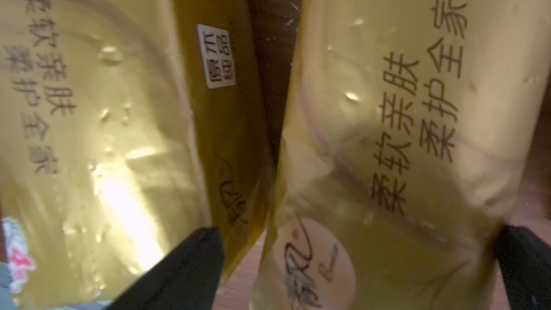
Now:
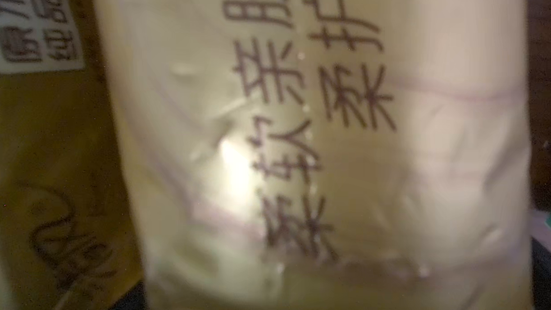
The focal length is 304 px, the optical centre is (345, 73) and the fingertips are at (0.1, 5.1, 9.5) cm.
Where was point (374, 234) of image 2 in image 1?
[425, 211]
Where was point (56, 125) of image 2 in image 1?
[228, 123]
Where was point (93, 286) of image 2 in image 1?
[240, 227]
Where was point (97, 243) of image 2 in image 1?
[241, 200]
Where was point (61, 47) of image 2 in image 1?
[227, 71]
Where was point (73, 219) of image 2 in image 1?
[233, 182]
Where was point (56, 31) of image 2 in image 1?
[225, 61]
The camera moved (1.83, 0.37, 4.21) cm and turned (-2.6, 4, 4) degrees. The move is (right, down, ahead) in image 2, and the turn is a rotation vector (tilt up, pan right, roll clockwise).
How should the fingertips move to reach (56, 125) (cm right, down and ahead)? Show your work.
In image 1: (228, 123)
Lens distortion: small
With the camera's turn undone = (228, 123) rotated by (2.6, -4, -4) degrees = (207, 119)
Disparity in x = 207 - 56 = 151 px
Pixels from centre = 207 - 345 = -138 px
Depth = (focal length * move right - pixels from centre * move ahead) / disparity = (304 * 1.83 - (-138) * 4.21) / 151 = (556.32 - (-580.98)) / 151 = 1137.3 / 151 = 7.5 cm
Right of the camera = (x - centre x) * depth / focal length = (56 - 345) * 7.5 / 304 = -7.1 cm
Down from the camera = (y - centre y) * depth / focal length = (125 - 73) * 7.5 / 304 = 1.3 cm
Offset = (right, down, depth) - fingertips = (-7.1, 1.3, 7.5) - (0.1, 5.1, 9.5) = (-7.2, -3.8, -2.0) cm
Between the fingers? no
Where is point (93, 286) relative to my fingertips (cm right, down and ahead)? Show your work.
In image 1: (240, 227)
Lens distortion: small
With the camera's turn undone = (240, 227) rotated by (2.6, -4, -4) degrees = (229, 221)
Disparity in x = 229 - 93 = 136 px
Pixels from centre = 229 - 345 = -116 px
Depth = (focal length * move right - pixels from centre * move ahead) / disparity = (304 * 1.83 - (-116) * 4.21) / 136 = (556.32 - (-488.36)) / 136 = 1044.68 / 136 = 7.7 cm
Right of the camera ≈ -6.4 cm
Down from the camera ≈ 5.0 cm
Offset = (right, down, depth) - fingertips = (-6.4, 5.0, 7.7) - (0.1, 5.1, 9.5) = (-6.5, -0.1, -1.8) cm
Between the fingers? no
